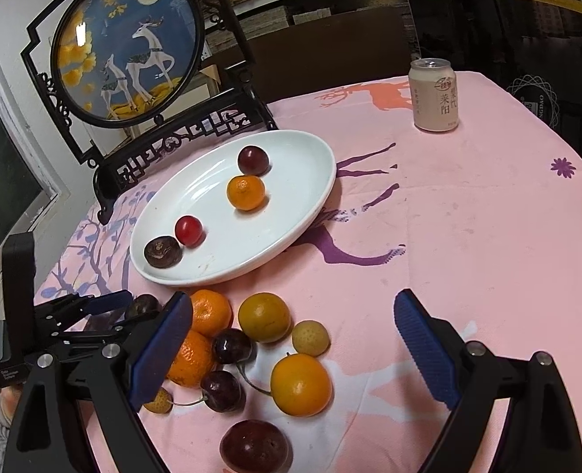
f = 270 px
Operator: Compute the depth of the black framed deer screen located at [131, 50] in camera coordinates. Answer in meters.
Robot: 0.327 m
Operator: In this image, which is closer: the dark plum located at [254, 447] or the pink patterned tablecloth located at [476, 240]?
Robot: the dark plum
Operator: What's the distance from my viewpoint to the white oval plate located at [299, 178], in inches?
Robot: 12.1 in
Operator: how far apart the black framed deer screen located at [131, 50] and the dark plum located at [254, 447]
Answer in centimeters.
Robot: 54.6 cm
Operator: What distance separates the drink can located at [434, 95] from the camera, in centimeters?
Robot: 26.3 cm
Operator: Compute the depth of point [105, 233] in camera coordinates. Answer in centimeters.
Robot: 41.6 cm
